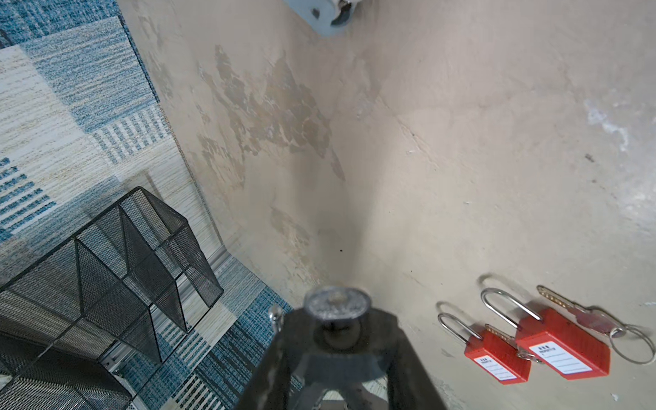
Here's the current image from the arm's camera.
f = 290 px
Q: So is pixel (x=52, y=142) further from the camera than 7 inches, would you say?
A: Yes.
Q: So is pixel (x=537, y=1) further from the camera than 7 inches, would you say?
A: No.
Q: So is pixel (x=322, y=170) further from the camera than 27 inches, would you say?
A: No.
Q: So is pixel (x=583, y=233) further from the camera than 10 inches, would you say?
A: No.
